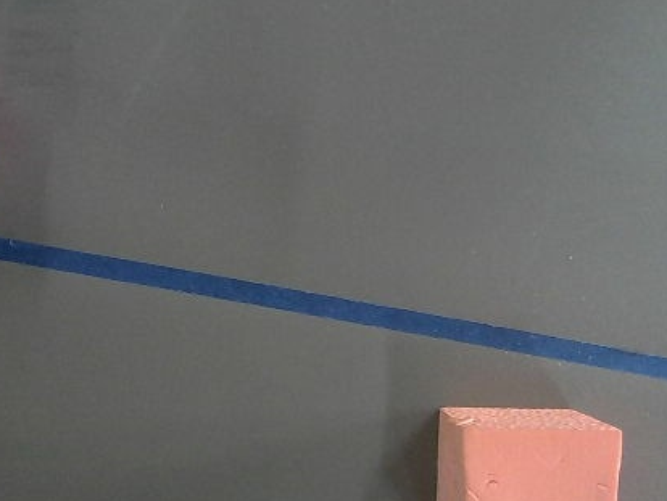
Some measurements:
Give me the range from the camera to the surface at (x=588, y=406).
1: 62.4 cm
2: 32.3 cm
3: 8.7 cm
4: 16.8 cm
2: 32.3 cm

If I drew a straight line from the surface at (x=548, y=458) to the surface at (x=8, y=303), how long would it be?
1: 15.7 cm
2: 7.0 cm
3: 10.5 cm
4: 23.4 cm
4: 23.4 cm

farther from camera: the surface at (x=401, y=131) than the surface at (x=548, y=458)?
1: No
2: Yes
2: Yes

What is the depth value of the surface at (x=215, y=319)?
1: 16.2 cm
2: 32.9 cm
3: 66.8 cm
2: 32.9 cm

